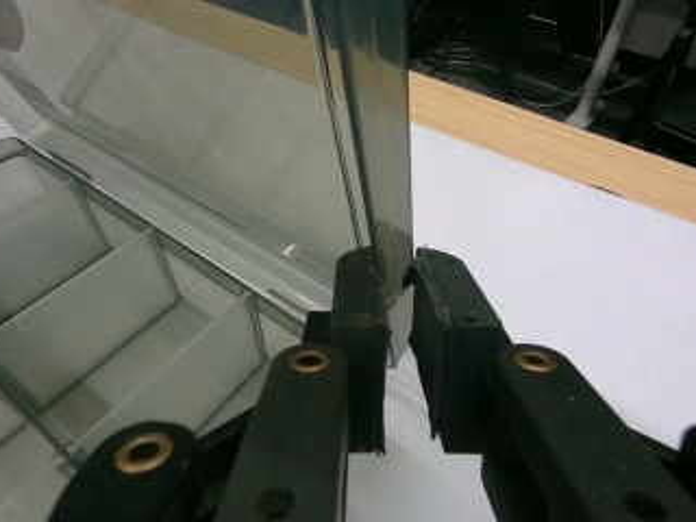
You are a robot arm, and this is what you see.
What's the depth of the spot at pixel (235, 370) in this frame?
approx. 0.164 metres
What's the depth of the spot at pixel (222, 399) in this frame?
approx. 0.167 metres
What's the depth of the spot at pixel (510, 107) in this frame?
approx. 0.352 metres
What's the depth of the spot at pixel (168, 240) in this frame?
approx. 0.166 metres
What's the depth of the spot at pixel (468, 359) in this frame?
approx. 0.075 metres
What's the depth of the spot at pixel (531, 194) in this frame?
approx. 0.247 metres
